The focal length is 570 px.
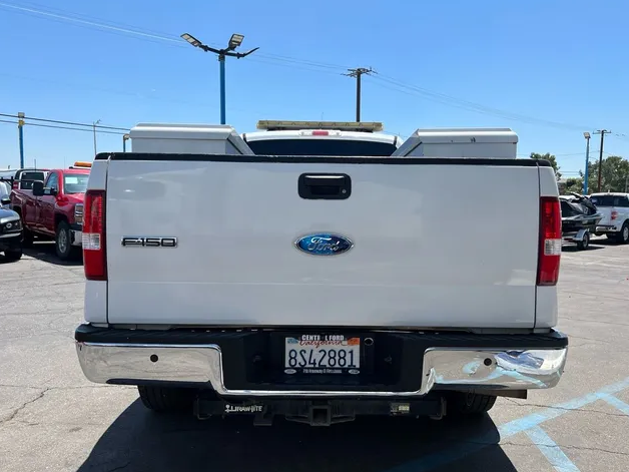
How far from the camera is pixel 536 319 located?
288 cm

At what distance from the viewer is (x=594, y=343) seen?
21.3ft

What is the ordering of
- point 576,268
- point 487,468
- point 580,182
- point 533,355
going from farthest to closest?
1. point 580,182
2. point 576,268
3. point 487,468
4. point 533,355

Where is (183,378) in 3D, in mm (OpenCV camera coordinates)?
(-653, 711, 2850)

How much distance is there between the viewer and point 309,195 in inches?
111

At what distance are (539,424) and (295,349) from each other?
7.35 feet

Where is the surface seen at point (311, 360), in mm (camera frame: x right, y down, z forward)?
(-13, 643, 2944)

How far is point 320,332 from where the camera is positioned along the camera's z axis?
294 centimetres

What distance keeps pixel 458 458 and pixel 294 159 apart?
7.09 feet

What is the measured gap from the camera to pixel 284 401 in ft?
9.64

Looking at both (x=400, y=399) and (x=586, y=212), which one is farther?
(x=586, y=212)

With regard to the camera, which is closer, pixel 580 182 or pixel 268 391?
pixel 268 391

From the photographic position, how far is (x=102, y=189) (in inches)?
112

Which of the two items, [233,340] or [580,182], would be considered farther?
[580,182]

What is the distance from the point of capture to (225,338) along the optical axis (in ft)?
9.28

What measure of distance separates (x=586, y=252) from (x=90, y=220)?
19.0 meters

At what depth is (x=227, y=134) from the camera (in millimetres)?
3615

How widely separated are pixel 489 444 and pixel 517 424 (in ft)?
1.50

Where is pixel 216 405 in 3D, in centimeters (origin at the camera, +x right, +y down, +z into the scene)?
(-54, 94, 315)

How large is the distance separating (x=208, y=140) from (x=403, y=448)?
235cm

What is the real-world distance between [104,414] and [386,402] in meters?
2.36

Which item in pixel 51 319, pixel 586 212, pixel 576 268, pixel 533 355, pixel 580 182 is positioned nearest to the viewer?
pixel 533 355

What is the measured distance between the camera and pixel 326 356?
2.94 metres
